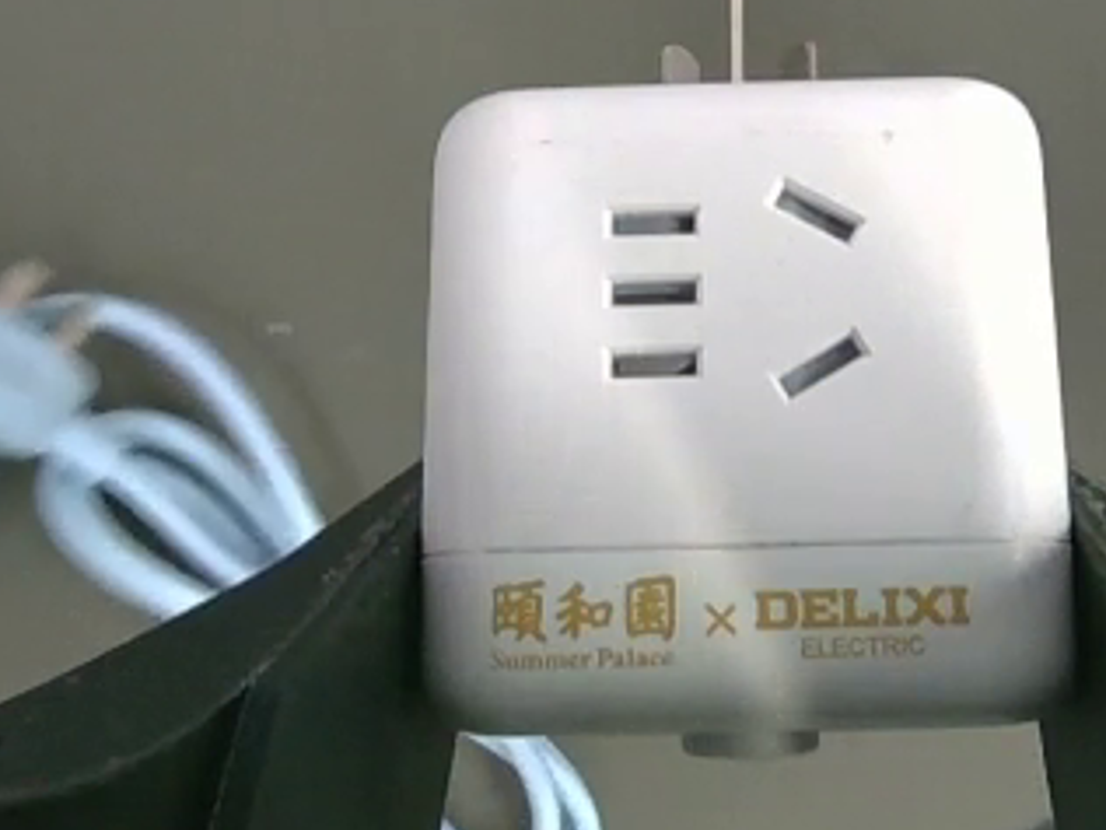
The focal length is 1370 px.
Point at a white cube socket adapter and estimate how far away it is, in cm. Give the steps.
Pixel: (747, 481)
Edge pixels: (747, 85), (747, 733)
Size in pixels = 733 − 85 = 648 px
Physical size ≈ 5.7 cm
Depth = focal length × physical size ÷ size in pixels = 1370 × 5.7 ÷ 648 = 12.1 cm
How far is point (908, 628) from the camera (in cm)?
11.3
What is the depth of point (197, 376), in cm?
32.5
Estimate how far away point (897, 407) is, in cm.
11.8
